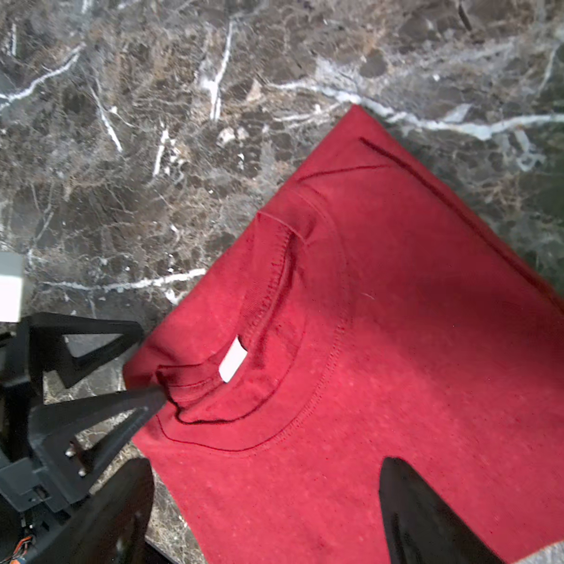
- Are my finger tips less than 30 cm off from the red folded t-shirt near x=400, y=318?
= yes
